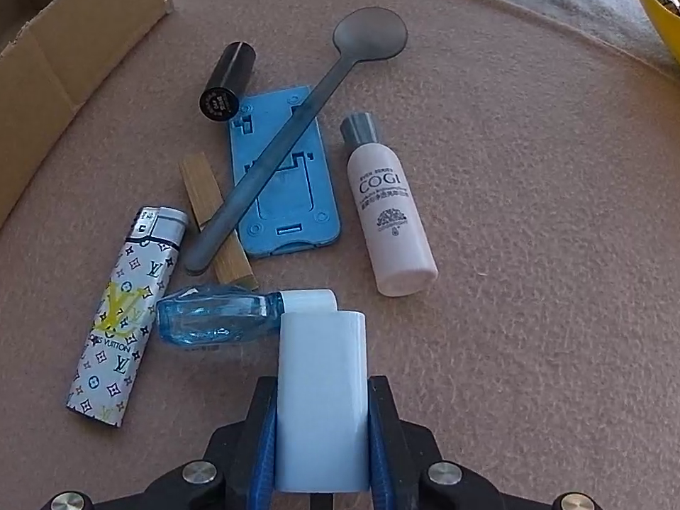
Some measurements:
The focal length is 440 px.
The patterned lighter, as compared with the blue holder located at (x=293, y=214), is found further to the left in the image.
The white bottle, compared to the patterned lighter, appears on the right side in the image.
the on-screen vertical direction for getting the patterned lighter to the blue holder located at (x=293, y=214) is up
